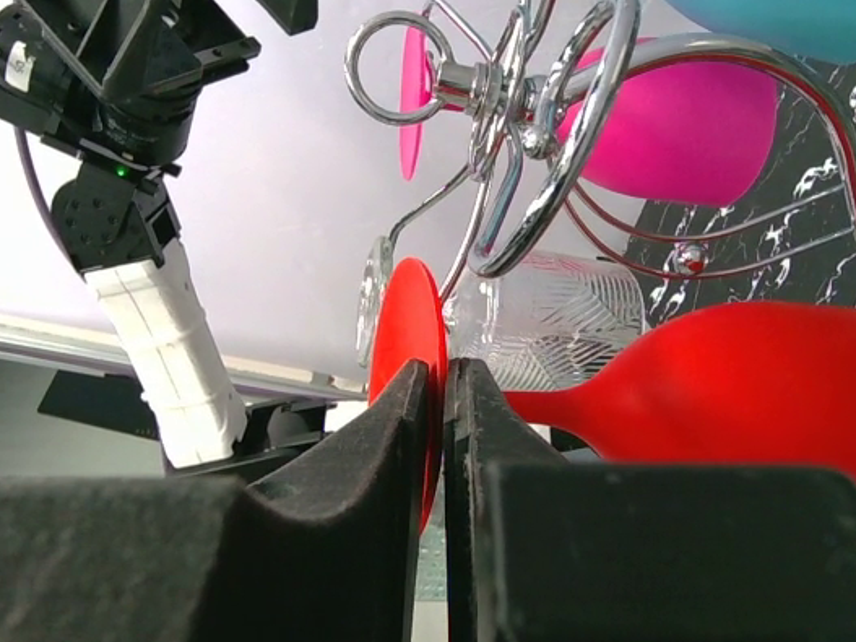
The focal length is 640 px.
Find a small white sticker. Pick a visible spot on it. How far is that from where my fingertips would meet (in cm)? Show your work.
Where the fingertips would meet: pixel (440, 367), depth ≈ 14.9 cm
Small white sticker: pixel (21, 62), depth ≈ 38.3 cm
Forward = object depth - fingertip depth = 38.3 - 14.9 = 23.4 cm
Right of the fingertips ≈ -26.7 cm
Down from the fingertips ≈ -15.8 cm
Distance = √(forward² + right² + down²) = √(23.4² + (-26.7)² + (-15.8)²) = 38.9 cm
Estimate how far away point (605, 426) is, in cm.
17.8
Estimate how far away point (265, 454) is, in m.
0.533
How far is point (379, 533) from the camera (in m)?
0.064
